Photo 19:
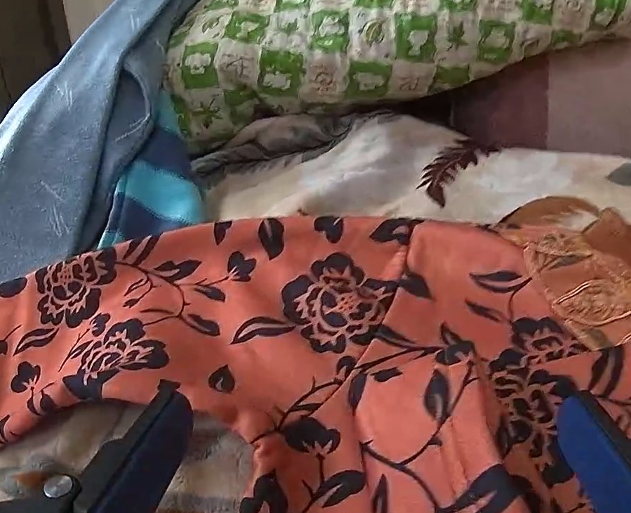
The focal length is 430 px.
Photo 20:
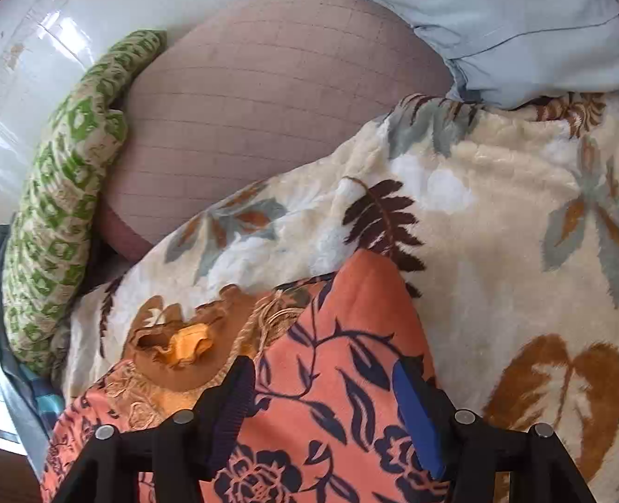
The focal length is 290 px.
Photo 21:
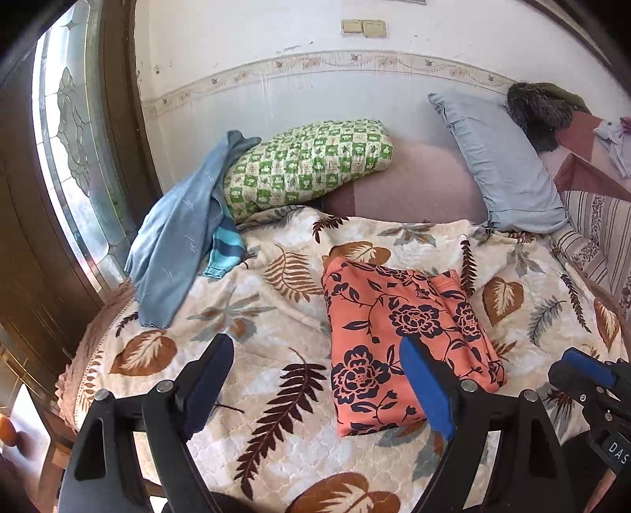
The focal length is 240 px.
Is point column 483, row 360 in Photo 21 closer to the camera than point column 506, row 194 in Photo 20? Nope
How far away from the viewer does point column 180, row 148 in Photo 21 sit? 95.8 centimetres
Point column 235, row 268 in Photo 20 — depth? 25.7 centimetres
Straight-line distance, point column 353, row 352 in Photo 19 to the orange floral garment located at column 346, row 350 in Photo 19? 0.4 centimetres
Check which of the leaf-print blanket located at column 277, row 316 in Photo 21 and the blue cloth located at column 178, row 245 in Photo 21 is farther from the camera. The blue cloth
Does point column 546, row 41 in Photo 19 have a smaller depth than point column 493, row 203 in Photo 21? Yep
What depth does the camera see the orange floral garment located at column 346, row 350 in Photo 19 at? 22.1 centimetres
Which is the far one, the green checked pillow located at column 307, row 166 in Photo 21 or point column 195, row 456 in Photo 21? The green checked pillow located at column 307, row 166 in Photo 21
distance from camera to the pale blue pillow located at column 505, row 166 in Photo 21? 51.0 centimetres
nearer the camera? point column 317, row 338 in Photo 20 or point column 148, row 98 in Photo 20 Point column 317, row 338 in Photo 20
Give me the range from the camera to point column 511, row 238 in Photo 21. 53.3 centimetres
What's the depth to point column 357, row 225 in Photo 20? 21.2 centimetres
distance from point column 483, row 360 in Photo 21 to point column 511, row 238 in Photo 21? 49.7 centimetres
